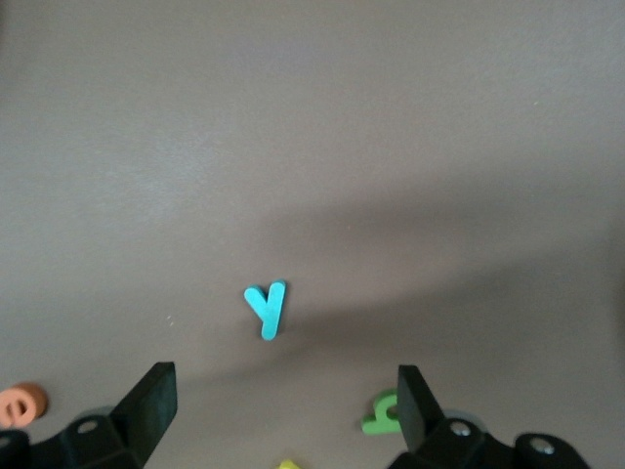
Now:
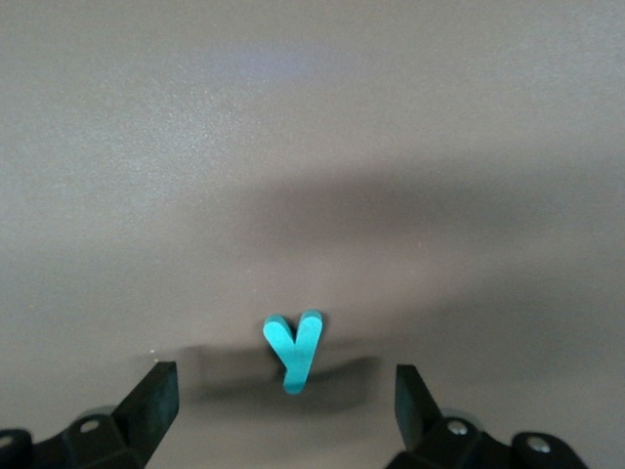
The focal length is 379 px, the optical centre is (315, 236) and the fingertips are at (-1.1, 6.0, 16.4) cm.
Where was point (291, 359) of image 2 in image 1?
[265, 314]
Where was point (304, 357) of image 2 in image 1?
[274, 313]
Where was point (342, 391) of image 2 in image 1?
[304, 337]
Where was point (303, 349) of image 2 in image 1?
[273, 307]
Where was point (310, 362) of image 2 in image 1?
[278, 316]
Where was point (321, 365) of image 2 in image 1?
[288, 319]
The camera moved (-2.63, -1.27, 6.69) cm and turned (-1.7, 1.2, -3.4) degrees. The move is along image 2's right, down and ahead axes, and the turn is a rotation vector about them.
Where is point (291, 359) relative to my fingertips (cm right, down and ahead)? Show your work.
In image 1: (265, 314)
Lens distortion: small
Without the rotation = (265, 314) rotated by (1.7, -1.2, 3.4) degrees = (253, 299)
Disparity in y = 299 − 359 = -60 px
Pixels from centre = 299 − 236 = 63 px
Depth = (focal length × move down − pixels from centre × move ahead) ÷ disparity = (379 × (-1.27) − 63 × 6.69) ÷ (-60) = (-481.33 − 421.47) ÷ (-60) = -902.8 ÷ (-60) = 15.0 cm
Right of the camera = (x − centre x) × depth ÷ focal length = (291 − 315) × 15.0 ÷ 379 = -0.9 cm
Down from the camera = (y − centre y) × depth ÷ focal length = (359 − 236) × 15.0 ÷ 379 = 4.9 cm
Offset = (right, down, depth) − fingertips = (-0.9, 4.9, 15.0) − (-1.1, 6.0, 16.4) = (0.2, -1.1, -1.4) cm
Is that point where the fingertips would close? maybe
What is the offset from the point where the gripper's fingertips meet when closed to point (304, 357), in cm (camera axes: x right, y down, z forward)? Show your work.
In image 1: (274, 313)
Lens distortion: small
Without the rotation = (274, 313) rotated by (1.7, -1.2, 3.4) degrees = (262, 299)
Disparity in y = 299 − 357 = -58 px
Pixels from centre = 299 − 236 = 63 px
Depth = (focal length × move down − pixels from centre × move ahead) ÷ disparity = (379 × (-1.27) − 63 × 6.69) ÷ (-58) = (-481.33 − 421.47) ÷ (-58) = -902.8 ÷ (-58) = 15.6 cm
Right of the camera = (x − centre x) × depth ÷ focal length = (304 − 315) × 15.6 ÷ 379 = -0.5 cm
Down from the camera = (y − centre y) × depth ÷ focal length = (357 − 236) × 15.6 ÷ 379 = 5.0 cm
Offset = (right, down, depth) − fingertips = (-0.5, 5.0, 15.6) − (-1.1, 6.0, 16.4) = (0.6, -1.0, -0.8) cm
Is that point where the fingertips would close? maybe
